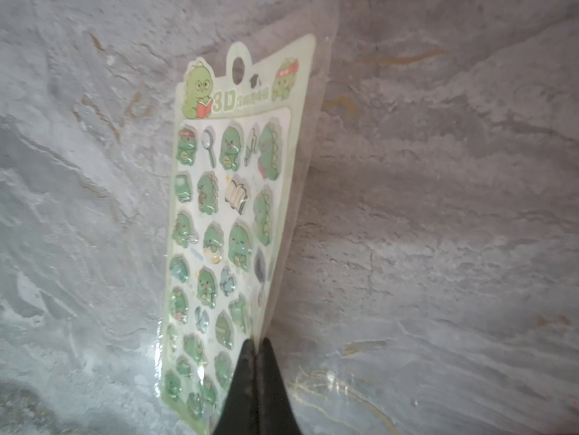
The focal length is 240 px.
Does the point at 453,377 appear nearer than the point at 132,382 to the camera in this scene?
Yes

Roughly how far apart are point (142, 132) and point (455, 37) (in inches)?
6.32

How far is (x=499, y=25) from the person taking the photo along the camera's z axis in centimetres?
10.9

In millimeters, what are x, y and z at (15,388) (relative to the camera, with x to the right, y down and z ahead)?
(-239, 140, 185)

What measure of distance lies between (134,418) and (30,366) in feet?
0.341

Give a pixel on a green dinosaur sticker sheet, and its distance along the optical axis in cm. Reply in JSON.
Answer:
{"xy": [226, 211], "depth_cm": 12.8}

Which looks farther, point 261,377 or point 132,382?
point 132,382

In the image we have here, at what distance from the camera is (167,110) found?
0.130 metres

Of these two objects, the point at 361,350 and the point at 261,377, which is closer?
the point at 261,377

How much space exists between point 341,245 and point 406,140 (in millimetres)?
55

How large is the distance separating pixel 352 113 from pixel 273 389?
0.361ft

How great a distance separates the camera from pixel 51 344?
17.1 cm

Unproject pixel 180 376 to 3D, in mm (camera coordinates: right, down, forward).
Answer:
(-73, 98, 154)

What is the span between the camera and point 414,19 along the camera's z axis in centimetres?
11.2

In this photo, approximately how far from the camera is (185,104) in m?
0.128

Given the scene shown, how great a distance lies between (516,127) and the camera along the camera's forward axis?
0.114m

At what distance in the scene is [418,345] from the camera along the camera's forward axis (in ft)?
0.434

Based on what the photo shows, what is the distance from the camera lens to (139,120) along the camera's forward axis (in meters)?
0.133
